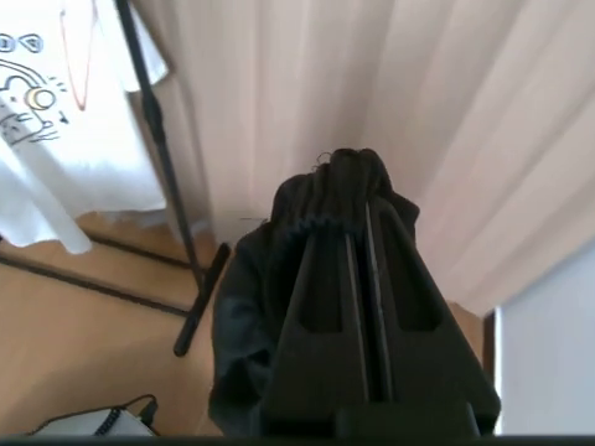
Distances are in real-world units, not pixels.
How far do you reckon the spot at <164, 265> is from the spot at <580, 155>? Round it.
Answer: 49 in
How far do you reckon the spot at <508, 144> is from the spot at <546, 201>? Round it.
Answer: 8 in
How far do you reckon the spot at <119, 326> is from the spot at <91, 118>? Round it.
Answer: 27 in
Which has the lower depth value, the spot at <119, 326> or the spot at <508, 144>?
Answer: the spot at <508, 144>
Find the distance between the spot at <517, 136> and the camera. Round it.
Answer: 30 in
